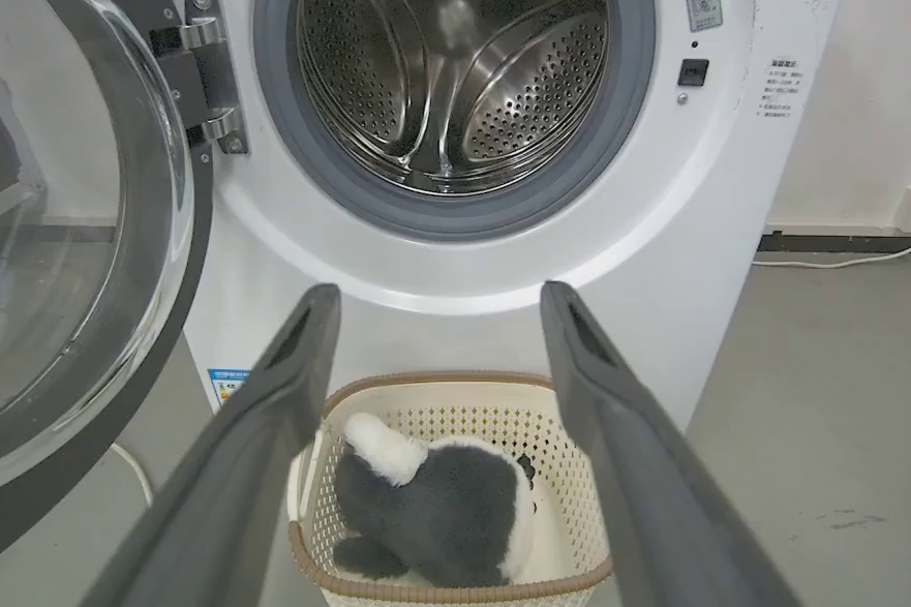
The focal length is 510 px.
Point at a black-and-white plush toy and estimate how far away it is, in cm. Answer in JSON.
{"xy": [436, 505], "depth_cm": 48.5}
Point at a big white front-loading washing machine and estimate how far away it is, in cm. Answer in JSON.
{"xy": [427, 109], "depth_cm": 78.3}
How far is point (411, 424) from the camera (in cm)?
60.0
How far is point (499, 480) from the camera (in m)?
0.501
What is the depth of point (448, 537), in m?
0.471
